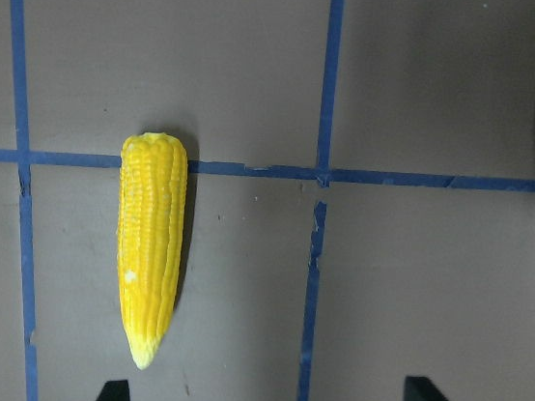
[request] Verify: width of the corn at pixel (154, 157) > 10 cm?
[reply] No.
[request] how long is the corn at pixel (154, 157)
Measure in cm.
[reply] Approximately 18.1 cm.
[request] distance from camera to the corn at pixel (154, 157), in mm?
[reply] Approximately 313 mm.
